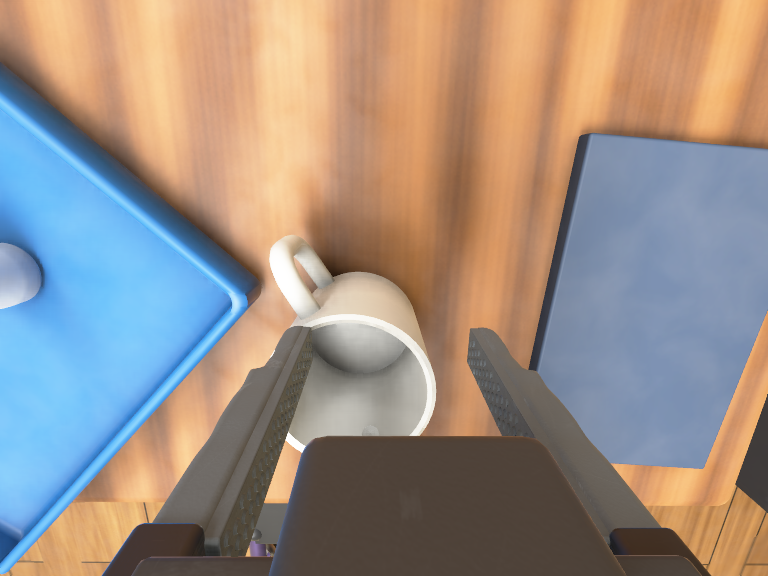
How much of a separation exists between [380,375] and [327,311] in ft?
0.321

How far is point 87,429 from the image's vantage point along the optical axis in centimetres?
26.8

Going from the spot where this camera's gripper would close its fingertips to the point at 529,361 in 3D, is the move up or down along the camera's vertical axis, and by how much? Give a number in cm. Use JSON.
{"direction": "down", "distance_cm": 2.7}

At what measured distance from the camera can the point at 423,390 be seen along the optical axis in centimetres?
18.5

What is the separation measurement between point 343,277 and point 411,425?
0.094 meters

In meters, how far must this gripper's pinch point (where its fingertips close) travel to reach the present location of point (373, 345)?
0.088

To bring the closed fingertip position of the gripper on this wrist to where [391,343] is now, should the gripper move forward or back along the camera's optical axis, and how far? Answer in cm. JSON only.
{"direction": "forward", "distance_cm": 8.6}

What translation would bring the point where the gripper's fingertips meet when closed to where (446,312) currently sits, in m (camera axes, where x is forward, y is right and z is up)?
(0.086, 0.039, 0.008)

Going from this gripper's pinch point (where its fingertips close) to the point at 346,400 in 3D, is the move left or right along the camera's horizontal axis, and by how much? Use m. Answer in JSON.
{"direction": "left", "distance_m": 0.026}

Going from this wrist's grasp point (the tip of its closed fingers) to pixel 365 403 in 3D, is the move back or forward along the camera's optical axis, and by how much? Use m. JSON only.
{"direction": "forward", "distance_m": 0.060}

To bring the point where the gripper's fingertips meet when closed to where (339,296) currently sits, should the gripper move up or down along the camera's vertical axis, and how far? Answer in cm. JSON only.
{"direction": "up", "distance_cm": 2.1}

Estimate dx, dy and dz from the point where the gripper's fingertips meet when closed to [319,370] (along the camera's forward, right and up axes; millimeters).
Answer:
(75, -44, -28)

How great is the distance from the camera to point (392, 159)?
22.4 cm

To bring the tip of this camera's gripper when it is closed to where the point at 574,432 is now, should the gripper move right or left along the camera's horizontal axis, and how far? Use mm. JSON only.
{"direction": "right", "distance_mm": 47}

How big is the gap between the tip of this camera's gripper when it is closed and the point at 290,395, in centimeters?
5.5

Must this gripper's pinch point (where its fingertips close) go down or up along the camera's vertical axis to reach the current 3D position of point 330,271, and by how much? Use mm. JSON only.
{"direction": "up", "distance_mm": 36}

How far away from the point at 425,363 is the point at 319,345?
0.105m

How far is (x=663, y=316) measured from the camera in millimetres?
240

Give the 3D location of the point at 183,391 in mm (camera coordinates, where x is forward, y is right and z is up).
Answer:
(269, -144, -74)

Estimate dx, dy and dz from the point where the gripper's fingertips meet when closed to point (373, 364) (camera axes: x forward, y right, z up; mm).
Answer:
(91, -10, -27)
